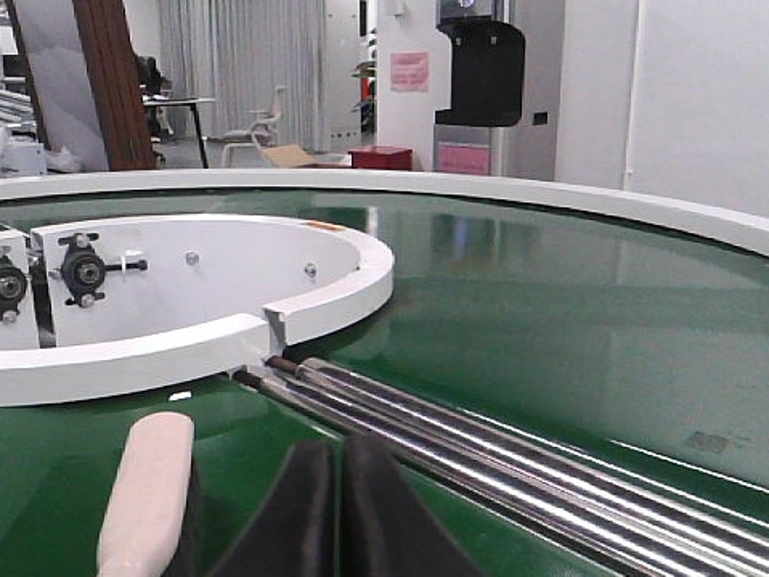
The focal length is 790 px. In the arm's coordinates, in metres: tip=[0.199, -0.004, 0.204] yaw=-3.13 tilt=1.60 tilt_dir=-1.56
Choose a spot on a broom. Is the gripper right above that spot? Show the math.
Broom: at (140, 500)
Spot straight below the gripper: below the picture
Gap right in the picture ≈ -0.091 m
Gap up in the picture ≈ 0.227 m
Picture right, in the arm's axes = (cos(yaw), sin(yaw)) = (cos(-3.13), sin(-3.13)) = (-1.000, -0.012)
Picture up, in the arm's axes = (-sin(yaw), cos(yaw)) = (0.012, -1.000)
Move = gap right × picture right + gap up × picture up = -0.091 × (-1.000, -0.012) + 0.227 × (0.012, -1.000) = (0.094, -0.226) m
Goal = tip + move = (0.199, -0.004) + (0.094, -0.226) = (0.293, -0.230) m
Distance to move = √(0.094² + (-0.226)²) = 0.245 m
Lined up (within 0.02 m)? 0.245 ≥ 0.02, so no
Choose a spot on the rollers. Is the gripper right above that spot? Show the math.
Rollers: at (540, 470)
Spot straight below the gripper: below the picture
Gap right in the picture ≈ 0.138 m
Gap up in the picture ≈ 0.343 m
Picture right, in the arm's axes = (cos(yaw), sin(yaw)) = (cos(-3.13), sin(-3.13)) = (-1.000, -0.012)
Picture up, in the arm's axes = (-sin(yaw), cos(yaw)) = (0.012, -1.000)
Move = gap right × picture right + gap up × picture up = 0.138 × (-1.000, -0.012) + 0.343 × (0.012, -1.000) = (-0.134, -0.345) m
Goal = tip + move = (0.199, -0.004) + (-0.134, -0.345) = (0.065, -0.349) m
Distance to move = √((-0.134)² + (-0.345)²) = 0.370 m
Lined up (within 0.02 m)? 0.370 ≥ 0.02, so no
